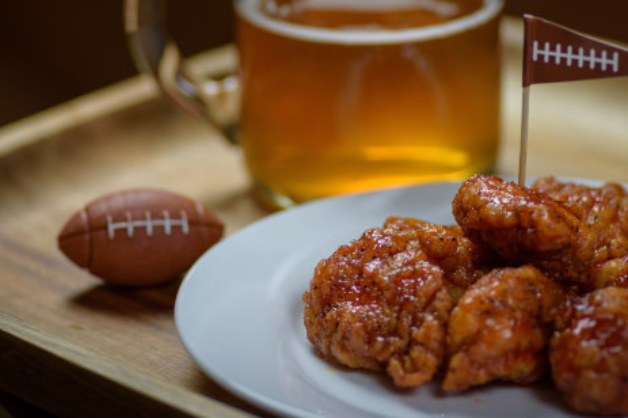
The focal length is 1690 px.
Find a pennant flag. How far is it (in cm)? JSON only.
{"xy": [574, 64], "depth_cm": 49.0}
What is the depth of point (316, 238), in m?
0.519
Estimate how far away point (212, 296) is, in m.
0.482
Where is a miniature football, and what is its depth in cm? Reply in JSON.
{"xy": [139, 236], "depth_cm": 52.3}
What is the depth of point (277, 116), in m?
0.576
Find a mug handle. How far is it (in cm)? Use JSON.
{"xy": [155, 31], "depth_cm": 61.0}
